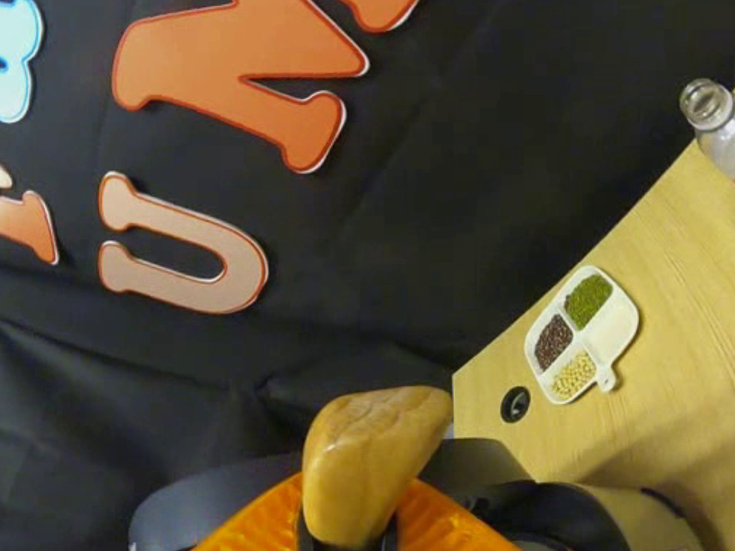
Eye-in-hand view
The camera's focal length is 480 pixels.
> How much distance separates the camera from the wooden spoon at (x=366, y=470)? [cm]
9.5 cm.
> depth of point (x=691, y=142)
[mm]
472 mm.
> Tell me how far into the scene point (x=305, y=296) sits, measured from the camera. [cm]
76.4 cm.
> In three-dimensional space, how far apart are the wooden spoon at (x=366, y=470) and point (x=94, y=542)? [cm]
89.2 cm.
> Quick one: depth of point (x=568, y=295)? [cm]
59.8 cm.
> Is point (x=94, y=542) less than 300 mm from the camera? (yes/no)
No.
